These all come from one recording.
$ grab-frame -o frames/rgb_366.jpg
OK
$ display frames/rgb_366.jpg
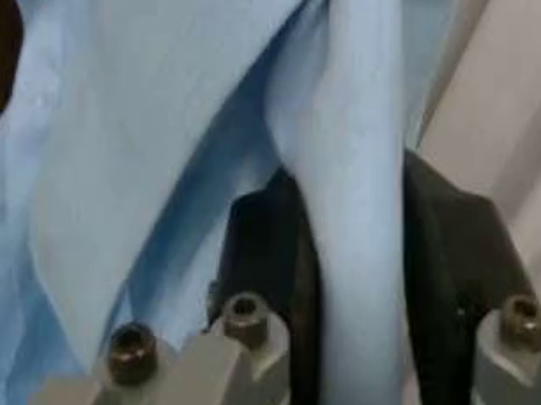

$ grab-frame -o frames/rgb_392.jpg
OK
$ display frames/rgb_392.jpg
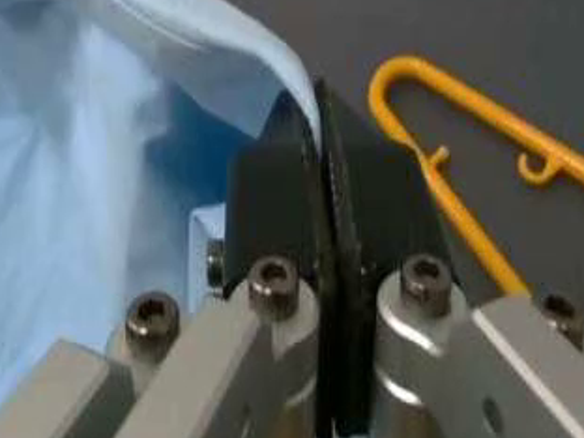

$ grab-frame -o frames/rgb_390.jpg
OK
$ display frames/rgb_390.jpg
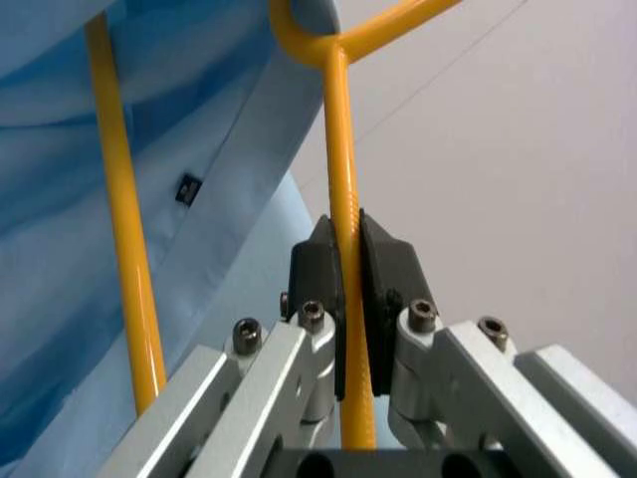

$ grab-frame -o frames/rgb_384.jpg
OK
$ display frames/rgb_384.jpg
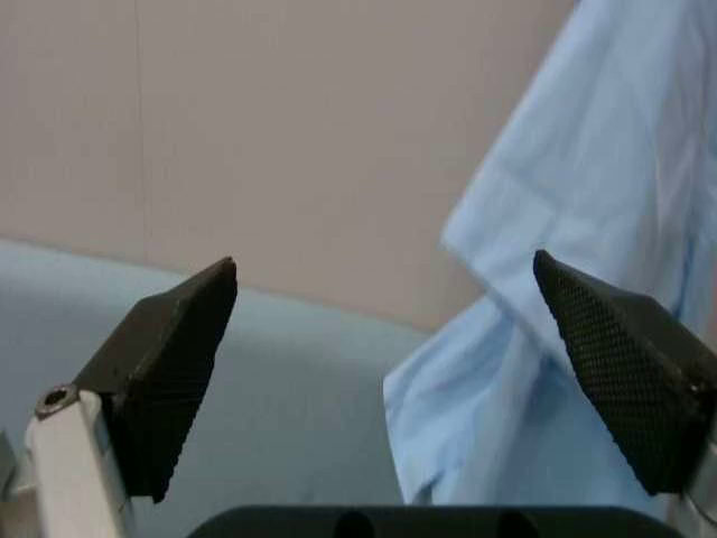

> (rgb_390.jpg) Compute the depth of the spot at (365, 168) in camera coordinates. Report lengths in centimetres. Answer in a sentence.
The camera is 66.2 centimetres from the spot at (365, 168).
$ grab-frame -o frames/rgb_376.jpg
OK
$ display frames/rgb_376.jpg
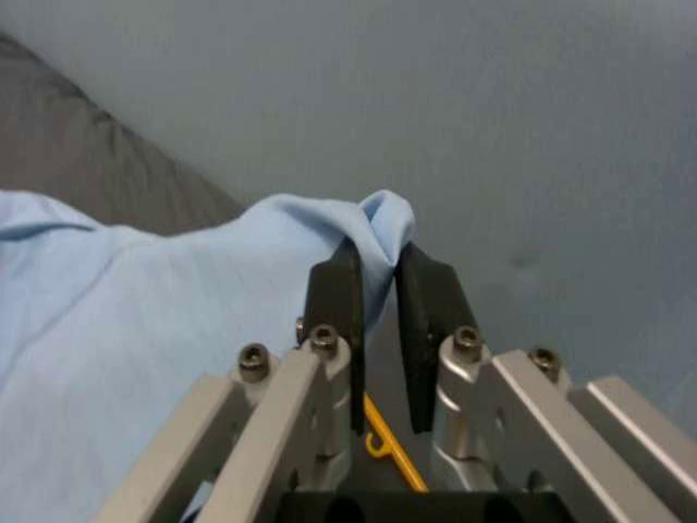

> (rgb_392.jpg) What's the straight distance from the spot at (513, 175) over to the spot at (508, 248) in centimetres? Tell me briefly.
Estimated: 4.6 centimetres.
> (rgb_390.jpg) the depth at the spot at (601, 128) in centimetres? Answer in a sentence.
I'd estimate 58.3 centimetres.
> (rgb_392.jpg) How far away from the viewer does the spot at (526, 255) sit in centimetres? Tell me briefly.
39.5 centimetres, roughly.
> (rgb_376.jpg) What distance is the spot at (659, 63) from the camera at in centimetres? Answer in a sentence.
It's roughly 32.3 centimetres from the lens.
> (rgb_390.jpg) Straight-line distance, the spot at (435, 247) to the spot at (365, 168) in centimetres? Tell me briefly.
Roughly 17.9 centimetres in a straight line.
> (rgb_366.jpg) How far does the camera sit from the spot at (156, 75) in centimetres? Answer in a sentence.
It's roughly 13.4 centimetres from the lens.
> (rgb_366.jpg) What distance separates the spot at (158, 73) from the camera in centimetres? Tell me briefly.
Depth: 13.4 centimetres.
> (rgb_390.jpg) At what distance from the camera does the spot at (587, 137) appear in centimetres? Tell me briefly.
About 58.7 centimetres from the camera.
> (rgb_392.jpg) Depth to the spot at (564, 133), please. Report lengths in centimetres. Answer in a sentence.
I'd say 43.6 centimetres.
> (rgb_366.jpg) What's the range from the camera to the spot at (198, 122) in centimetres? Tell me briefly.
Roughly 13.3 centimetres from the viewpoint.
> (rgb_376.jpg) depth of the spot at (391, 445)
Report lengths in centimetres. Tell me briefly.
Somewhere near 34.8 centimetres.
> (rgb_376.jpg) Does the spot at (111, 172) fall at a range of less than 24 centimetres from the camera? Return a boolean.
false
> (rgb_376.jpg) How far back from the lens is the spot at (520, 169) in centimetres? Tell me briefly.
Close to 39.3 centimetres.
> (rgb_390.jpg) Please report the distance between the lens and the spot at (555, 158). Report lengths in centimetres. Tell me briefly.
Somewhere near 59.4 centimetres.
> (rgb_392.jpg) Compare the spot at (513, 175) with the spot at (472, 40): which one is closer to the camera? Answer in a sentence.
The spot at (513, 175) is closer to the camera.
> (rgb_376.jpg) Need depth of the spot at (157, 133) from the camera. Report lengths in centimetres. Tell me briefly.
About 62.0 centimetres from the camera.
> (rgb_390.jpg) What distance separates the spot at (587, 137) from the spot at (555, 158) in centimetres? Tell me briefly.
6.0 centimetres
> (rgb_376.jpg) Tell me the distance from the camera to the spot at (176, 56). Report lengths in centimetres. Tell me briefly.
55.8 centimetres.
